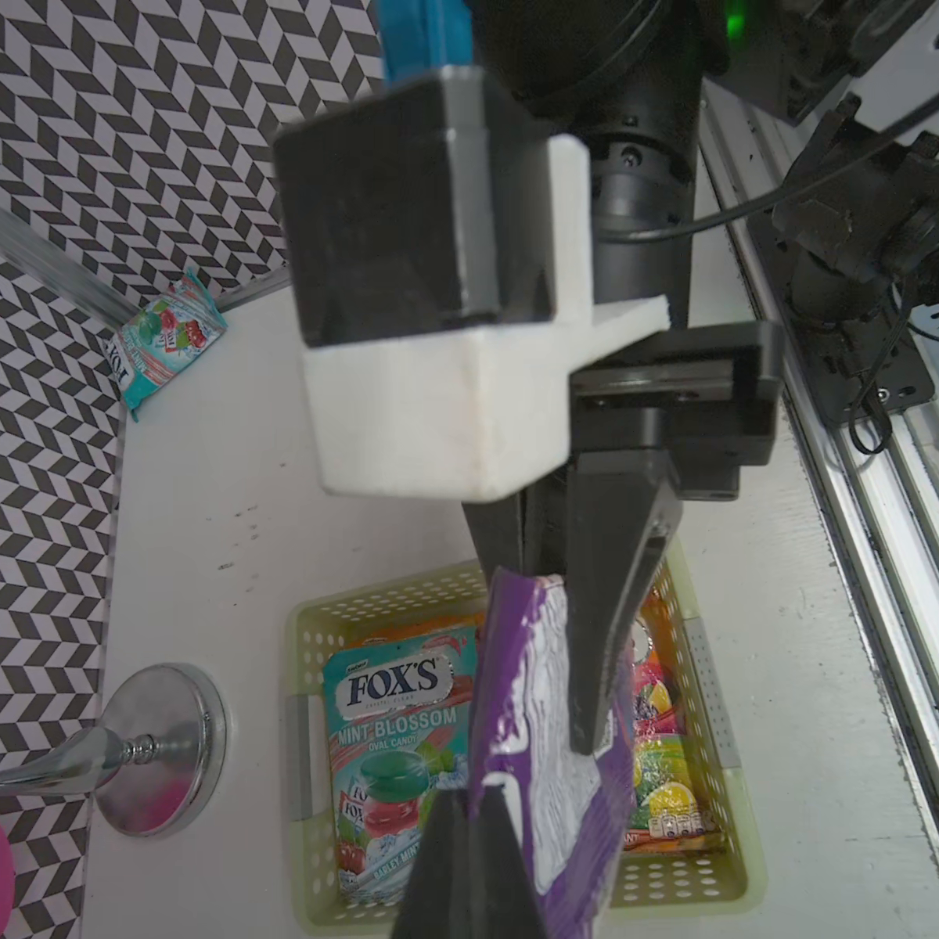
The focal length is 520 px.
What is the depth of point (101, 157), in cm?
52.5
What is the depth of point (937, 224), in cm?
28.4
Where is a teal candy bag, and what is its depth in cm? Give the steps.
Location: (166, 337)
Edges: (117, 383), (210, 296)
Size in the image = √((210 - 117)² + (383 - 296)²) = 127 px
True size ≈ 14.3 cm
Depth = focal length × true size / size in the image = 520 × 14.3 / 127 = 58.6 cm
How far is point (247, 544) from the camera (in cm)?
53.7
